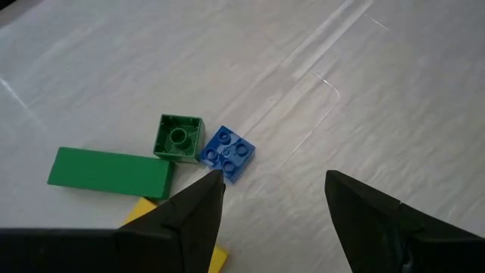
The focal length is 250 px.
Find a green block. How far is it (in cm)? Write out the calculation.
Location: (92, 170)
Edges: (53, 165), (171, 180)
Span in pixels = √((171 - 53)² + (180 - 165)²) = 119 px
Physical span ≈ 9.3 cm
Depth = focal length × physical span / span in pixels = 250 × 9.3 / 119 = 19.5 cm
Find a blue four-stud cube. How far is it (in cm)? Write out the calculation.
Location: (228, 152)
Edges: (209, 141), (245, 167)
Span in pixels = √((245 - 209)² + (167 - 141)²) = 44 px
Physical span ≈ 3.3 cm
Depth = focal length × physical span / span in pixels = 250 × 3.3 / 44 = 18.8 cm
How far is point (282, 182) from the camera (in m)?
0.200
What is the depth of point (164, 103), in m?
0.221
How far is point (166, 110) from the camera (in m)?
0.219
